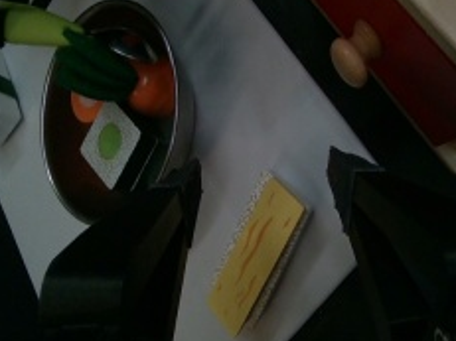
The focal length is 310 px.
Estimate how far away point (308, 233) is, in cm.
20.4
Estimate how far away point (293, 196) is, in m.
0.184
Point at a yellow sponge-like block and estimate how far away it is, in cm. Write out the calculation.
Position in the image: (271, 225)
Opposite edges: (233, 247), (279, 269)
Size in the image = sqrt((279 - 233)^2 + (269 - 247)^2) = 51 px
True size ≈ 3.0 cm
Depth = focal length * true size / size in the image = 310 * 3.0 / 51 = 18.2 cm
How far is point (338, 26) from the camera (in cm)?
20.2
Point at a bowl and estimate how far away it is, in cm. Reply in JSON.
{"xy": [81, 190], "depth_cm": 22.2}
